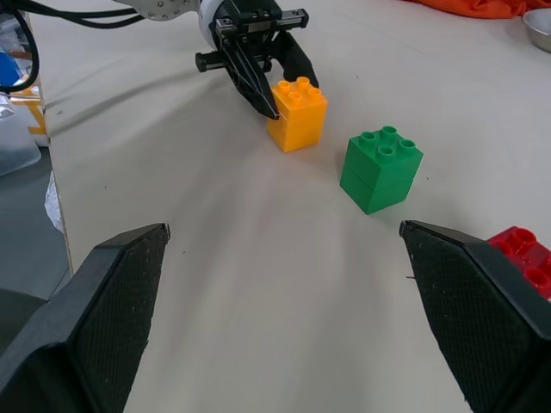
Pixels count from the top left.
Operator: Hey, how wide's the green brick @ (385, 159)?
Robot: 1.7 inches
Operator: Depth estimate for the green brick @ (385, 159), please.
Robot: 7.5 inches
